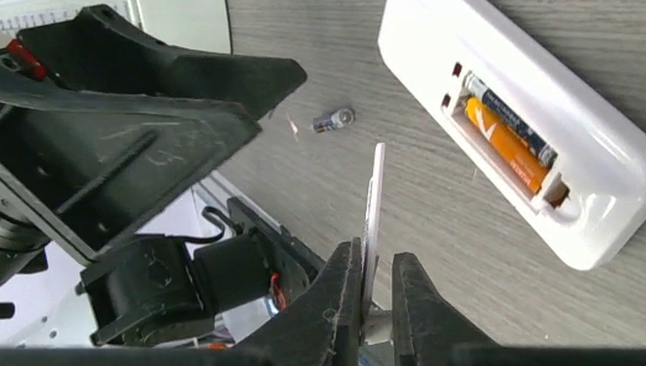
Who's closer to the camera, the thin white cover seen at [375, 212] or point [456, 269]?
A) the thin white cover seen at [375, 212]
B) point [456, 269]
A)
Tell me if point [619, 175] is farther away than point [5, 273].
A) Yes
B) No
B)
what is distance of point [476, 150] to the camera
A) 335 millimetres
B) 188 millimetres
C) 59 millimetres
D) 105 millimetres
B)
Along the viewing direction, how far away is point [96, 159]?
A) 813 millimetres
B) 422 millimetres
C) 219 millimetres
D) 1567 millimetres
C)
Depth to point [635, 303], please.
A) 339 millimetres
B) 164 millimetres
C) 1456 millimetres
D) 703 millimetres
B)
